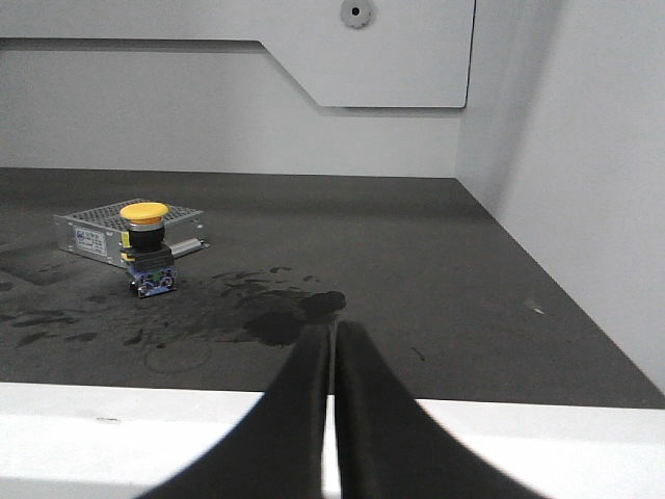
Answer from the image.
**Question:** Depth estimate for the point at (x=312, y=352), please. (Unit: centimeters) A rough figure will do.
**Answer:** 10 centimeters

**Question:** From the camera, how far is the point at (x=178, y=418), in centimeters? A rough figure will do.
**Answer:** 26 centimeters

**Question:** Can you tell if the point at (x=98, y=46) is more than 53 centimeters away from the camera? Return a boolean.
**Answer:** true

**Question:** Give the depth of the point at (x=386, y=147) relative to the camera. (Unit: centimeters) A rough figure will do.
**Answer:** 99 centimeters

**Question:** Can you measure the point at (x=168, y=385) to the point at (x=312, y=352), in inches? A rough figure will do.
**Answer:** 10 inches

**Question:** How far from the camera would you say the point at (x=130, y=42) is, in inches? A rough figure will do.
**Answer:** 37 inches

